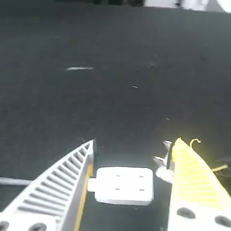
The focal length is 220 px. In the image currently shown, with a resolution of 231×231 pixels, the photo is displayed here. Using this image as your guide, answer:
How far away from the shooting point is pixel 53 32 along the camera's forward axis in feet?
1.23

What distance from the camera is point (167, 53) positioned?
365 mm

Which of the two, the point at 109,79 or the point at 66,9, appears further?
the point at 66,9

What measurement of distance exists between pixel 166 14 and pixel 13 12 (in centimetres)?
29.7

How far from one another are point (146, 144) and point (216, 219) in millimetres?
179

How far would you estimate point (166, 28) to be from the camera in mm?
415

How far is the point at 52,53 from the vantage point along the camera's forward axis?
1.115 ft

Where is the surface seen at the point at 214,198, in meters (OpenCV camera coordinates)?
(0.036, 0.030, 0.079)

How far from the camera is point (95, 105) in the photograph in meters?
0.28

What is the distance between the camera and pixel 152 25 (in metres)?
0.42

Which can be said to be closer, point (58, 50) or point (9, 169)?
point (9, 169)

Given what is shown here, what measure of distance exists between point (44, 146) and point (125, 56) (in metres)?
0.19

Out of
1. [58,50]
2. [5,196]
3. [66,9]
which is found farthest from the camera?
[66,9]

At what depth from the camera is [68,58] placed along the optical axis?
335 millimetres

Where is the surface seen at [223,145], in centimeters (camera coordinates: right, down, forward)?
(12.8, 3.5, 26.0)

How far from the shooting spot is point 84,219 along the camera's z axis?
19.9cm

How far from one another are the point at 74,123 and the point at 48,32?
20.0 centimetres
